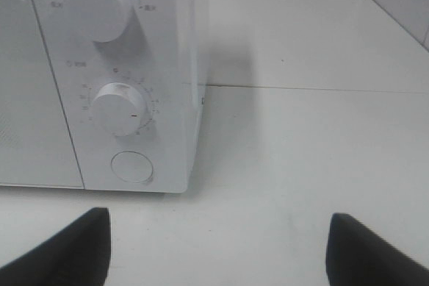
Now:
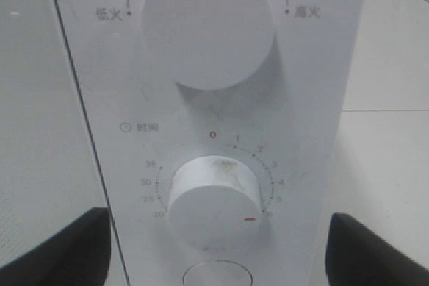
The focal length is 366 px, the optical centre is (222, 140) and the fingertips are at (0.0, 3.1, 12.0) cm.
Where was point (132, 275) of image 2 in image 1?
[80, 161]
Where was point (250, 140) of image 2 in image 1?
[136, 74]
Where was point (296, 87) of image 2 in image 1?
[153, 45]
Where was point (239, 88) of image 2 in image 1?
[125, 45]
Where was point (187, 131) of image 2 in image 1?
[101, 67]
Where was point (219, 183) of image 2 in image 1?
[114, 93]
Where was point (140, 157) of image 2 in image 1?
[78, 82]
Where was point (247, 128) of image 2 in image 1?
[133, 67]
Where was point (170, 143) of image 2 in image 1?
[93, 74]
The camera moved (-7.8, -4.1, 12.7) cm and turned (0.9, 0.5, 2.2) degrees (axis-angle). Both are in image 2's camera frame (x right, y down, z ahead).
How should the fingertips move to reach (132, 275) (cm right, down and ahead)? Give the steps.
In image 1: (80, 161)
Lens distortion: small
Without the rotation = (80, 161) rotated by (-0.9, -0.5, -2.2) degrees = (77, 172)
Disparity in y = 172 − 275 = -103 px
Pixels from centre = 172 − 140 = 32 px
Depth = (focal length × move down − pixels from centre × move ahead) ÷ disparity = (366 × (-4.1) − 32 × 12.7) ÷ (-103) = (-1500.6 − 406.4) ÷ (-103) = -1907 ÷ (-103) = 18.5 cm
Right of the camera = (x − centre x) × depth ÷ focal length = (132 − 222) × 18.5 ÷ 366 = -4.5 cm
Down from the camera = (y − centre y) × depth ÷ focal length = (275 − 140) × 18.5 ÷ 366 = 6.8 cm
Offset = (right, down, depth) − fingertips = (-4.5, 6.8, 18.5) − (0.0, 3.1, 12.0) = (-4.5, 3.7, 6.5) cm
Between the fingers? no
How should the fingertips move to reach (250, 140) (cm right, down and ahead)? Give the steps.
In image 1: (136, 74)
Lens distortion: small
Without the rotation = (136, 74) rotated by (-0.9, -0.5, -2.2) degrees = (130, 83)
Disparity in x = 130 − 250 = -120 px
Pixels from centre = 130 − 222 = -92 px
Depth = (focal length × move right − pixels from centre × move ahead) ÷ disparity = (366 × (-7.8) − (-92) × 12.7) ÷ (-120) = (-2854.8 − (-1168.4)) ÷ (-120) = -1686.4 ÷ (-120) = 14.1 cm
Right of the camera = (x − centre x) × depth ÷ focal length = (250 − 222) × 14.1 ÷ 366 = 1.1 cm
Down from the camera = (y − centre y) × depth ÷ focal length = (140 − 140) × 14.1 ÷ 366 = 0.0 cm
Offset = (right, down, depth) − fingertips = (1.1, 0.0, 14.1) − (0.0, 3.1, 12.0) = (1.1, -3.1, 2.1) cm
Between the fingers? no
